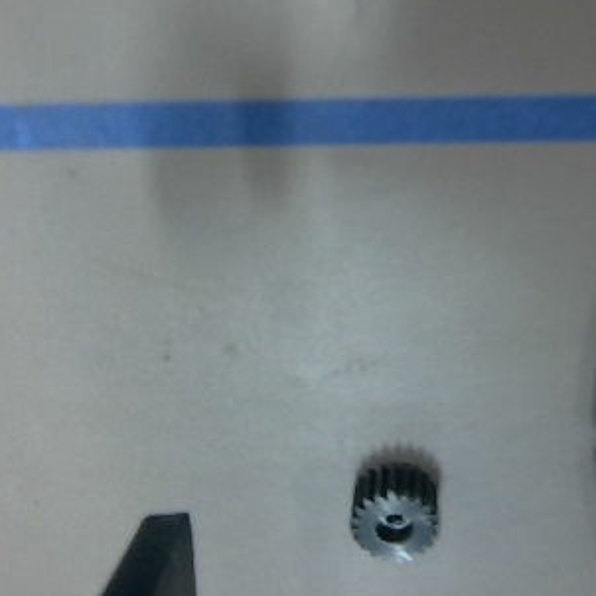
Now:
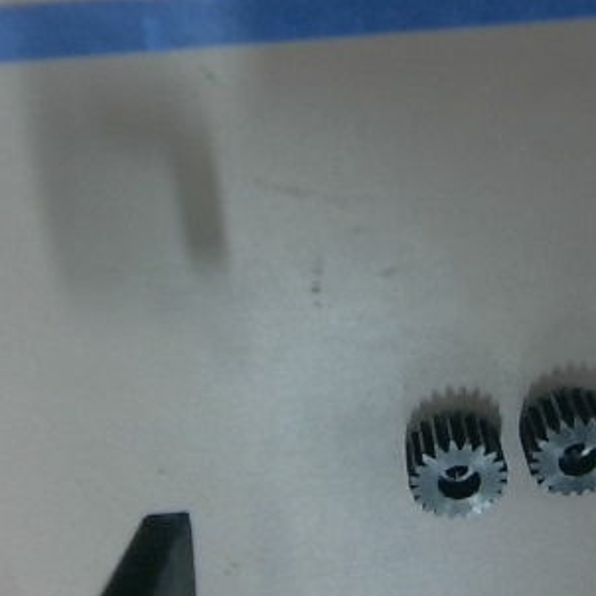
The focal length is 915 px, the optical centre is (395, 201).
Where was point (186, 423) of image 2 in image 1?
[58, 463]
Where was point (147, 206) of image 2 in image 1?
[22, 276]
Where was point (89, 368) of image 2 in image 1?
out of view
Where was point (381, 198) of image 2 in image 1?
[224, 284]
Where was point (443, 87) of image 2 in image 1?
[274, 195]
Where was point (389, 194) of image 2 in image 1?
[231, 281]
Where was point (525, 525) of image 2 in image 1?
[365, 582]
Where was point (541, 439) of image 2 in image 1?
[365, 506]
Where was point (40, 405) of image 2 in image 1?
out of view
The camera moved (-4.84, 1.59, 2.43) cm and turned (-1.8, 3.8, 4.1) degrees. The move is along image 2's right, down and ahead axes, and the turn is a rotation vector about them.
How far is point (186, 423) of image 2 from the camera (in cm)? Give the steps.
In image 1: (58, 463)
Lens distortion: small
With the camera's turn undone = (58, 463) rotated by (1.8, -3.8, -4.1) degrees = (10, 465)
Shift in x = 10 − 186 = -176 px
Pixels from centre = 10 − 395 = -385 px
Depth = (focal length × move right − pixels from centre × move ahead) ÷ shift = (915 × (-4.84) − (-385) × 2.43) ÷ (-176) = (-4428.6 − (-935.55)) ÷ (-176) = -3493.05 ÷ (-176) = 19.8 cm
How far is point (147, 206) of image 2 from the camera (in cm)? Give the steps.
In image 1: (22, 276)
Lens distortion: small
With the camera's turn undone = (22, 276) rotated by (1.8, -3.8, -4.1) degrees = (-44, 278)
Shift in x = -44 − 147 = -191 px
Pixels from centre = -44 − 395 = -439 px
Depth = (focal length × move right − pixels from centre × move ahead) ÷ shift = (915 × (-4.84) − (-439) × 2.43) ÷ (-191) = (-4428.6 − (-1066.77)) ÷ (-191) = -3361.83 ÷ (-191) = 17.6 cm
